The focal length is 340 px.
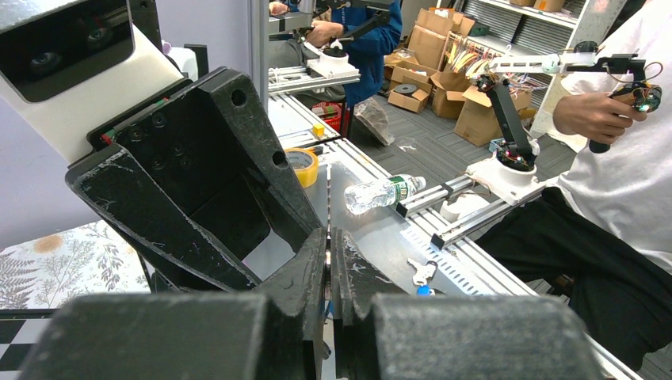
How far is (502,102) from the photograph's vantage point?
0.800 m

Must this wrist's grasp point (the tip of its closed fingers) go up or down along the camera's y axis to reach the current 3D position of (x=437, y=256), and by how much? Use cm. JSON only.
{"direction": "down", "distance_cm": 10.9}

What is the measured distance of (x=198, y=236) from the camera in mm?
139

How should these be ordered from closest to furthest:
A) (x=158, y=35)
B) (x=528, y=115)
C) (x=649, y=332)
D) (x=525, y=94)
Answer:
(x=158, y=35)
(x=649, y=332)
(x=525, y=94)
(x=528, y=115)

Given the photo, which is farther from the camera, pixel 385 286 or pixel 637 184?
pixel 637 184

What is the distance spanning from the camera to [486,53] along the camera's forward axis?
300.2 centimetres

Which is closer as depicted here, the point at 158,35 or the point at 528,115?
the point at 158,35

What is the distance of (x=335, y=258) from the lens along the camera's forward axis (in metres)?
0.105

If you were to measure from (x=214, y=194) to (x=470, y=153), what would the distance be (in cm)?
275.6

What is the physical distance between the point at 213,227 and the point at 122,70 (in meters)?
0.080

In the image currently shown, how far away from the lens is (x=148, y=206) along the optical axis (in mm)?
128

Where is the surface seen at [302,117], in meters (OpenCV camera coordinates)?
(-0.112, -0.241, 1.079)

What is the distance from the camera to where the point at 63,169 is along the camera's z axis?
590 mm

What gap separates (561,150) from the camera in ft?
9.685

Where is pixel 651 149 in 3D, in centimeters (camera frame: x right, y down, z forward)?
(69.8, -9.9, 75.1)

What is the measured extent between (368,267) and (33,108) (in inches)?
5.07

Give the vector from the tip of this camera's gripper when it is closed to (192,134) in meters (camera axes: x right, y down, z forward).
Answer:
(-0.062, -0.045, 0.000)

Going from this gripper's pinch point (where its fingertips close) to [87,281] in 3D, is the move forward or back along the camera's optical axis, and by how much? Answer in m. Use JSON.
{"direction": "forward", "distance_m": 0.407}

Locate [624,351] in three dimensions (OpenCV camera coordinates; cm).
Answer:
(60.6, 33.3, 71.3)

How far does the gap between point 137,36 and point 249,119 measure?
5.4cm

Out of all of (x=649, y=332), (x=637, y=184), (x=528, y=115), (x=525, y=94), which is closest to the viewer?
(x=649, y=332)

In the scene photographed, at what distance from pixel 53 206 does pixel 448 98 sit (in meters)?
2.957

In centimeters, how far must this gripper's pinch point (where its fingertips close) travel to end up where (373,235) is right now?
57.9

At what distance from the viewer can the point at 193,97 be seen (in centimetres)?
14.5

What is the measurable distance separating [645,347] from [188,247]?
38.65 inches

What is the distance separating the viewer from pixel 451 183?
0.863 m

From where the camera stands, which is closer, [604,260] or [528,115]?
[604,260]
